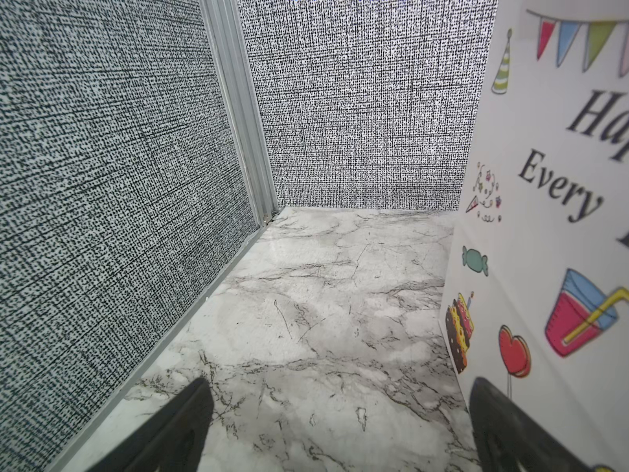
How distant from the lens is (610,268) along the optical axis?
76 millimetres

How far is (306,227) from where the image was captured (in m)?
0.45

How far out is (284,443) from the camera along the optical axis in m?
0.19

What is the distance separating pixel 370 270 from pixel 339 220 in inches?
5.54

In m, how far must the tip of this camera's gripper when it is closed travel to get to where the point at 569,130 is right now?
0.13

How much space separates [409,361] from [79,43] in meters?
0.42

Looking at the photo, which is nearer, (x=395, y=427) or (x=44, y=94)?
(x=395, y=427)

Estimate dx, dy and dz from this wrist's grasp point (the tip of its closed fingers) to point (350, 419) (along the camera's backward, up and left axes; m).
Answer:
(-0.104, -0.078, -0.020)

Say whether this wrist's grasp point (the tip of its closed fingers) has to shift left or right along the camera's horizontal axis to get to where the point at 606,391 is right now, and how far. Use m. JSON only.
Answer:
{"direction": "right", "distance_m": 0.087}

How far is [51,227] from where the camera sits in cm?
26.1

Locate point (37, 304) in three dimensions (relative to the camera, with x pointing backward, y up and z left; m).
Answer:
(-0.252, -0.056, 0.240)

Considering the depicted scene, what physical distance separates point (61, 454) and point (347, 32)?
0.58m

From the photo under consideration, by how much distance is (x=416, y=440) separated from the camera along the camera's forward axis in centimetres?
17.7

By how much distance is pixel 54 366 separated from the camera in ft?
0.86

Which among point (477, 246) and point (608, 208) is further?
point (477, 246)

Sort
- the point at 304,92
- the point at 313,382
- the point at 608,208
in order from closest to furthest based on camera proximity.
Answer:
the point at 608,208 → the point at 313,382 → the point at 304,92

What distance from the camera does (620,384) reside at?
7.2cm

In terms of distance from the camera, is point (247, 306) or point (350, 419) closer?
point (350, 419)

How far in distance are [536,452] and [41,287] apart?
0.35 metres

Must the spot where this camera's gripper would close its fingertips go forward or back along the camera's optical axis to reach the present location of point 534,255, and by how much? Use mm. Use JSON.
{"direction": "forward", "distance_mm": 19}

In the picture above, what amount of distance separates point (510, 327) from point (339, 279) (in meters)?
0.21

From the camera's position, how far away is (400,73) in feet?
1.34

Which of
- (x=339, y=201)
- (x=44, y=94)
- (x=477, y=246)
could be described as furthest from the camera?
(x=339, y=201)

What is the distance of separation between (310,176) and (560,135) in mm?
456

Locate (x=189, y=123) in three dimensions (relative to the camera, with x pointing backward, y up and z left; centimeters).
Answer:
(-40.4, 15.2, 18.0)

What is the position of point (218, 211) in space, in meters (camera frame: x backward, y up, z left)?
(-0.468, 0.038, 0.161)

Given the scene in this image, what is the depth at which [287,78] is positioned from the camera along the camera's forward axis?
46.2cm
